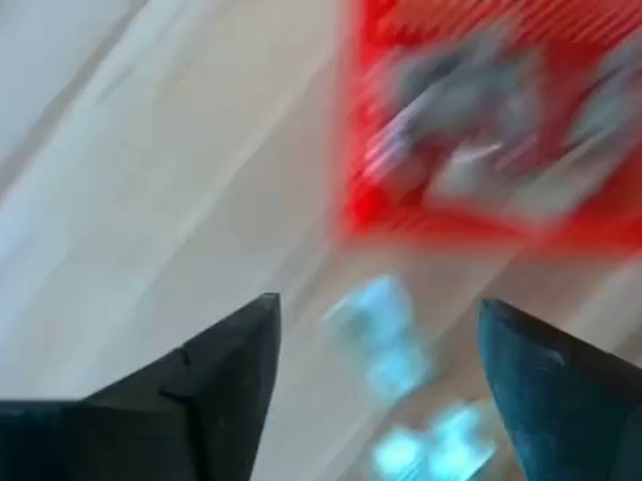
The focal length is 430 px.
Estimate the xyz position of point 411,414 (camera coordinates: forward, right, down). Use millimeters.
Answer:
(222, 47, 91)

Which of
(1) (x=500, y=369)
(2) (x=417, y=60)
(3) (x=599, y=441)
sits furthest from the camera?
(2) (x=417, y=60)

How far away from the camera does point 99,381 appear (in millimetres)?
236

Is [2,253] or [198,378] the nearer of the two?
[198,378]

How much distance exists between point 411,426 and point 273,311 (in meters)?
0.159

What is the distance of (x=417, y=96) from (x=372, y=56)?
2.9 centimetres

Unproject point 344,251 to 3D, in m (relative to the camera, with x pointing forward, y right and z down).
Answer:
(0.220, 0.012, 0.006)

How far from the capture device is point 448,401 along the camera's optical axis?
0.723 feet

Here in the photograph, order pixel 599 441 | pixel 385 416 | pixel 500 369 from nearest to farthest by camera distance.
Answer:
pixel 599 441
pixel 500 369
pixel 385 416

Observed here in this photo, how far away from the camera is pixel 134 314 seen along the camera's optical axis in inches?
9.11

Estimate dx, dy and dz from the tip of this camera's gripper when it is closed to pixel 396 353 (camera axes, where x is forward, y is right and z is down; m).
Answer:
(0.112, 0.022, 0.038)

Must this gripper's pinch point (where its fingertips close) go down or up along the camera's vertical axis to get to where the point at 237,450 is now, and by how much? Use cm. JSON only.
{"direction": "down", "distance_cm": 1.8}

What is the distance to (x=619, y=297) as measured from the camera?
210mm

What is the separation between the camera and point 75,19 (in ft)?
0.732

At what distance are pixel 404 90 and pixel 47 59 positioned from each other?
0.591ft

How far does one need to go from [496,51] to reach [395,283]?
0.121 meters

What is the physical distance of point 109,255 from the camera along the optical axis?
0.230 meters

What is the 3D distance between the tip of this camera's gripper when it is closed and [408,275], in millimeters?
113

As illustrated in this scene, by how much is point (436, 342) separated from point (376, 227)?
0.080 metres

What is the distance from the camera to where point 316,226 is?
0.220 m

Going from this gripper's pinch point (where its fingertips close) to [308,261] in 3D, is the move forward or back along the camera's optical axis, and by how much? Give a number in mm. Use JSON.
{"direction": "forward", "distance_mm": 113}

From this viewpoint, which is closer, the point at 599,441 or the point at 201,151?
the point at 599,441

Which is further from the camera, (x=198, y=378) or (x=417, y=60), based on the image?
(x=417, y=60)

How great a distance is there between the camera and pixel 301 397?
0.227m

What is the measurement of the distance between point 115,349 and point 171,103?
0.431 feet

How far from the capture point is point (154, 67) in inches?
8.73

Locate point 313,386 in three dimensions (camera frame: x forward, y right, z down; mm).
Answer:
(226, -3, 77)
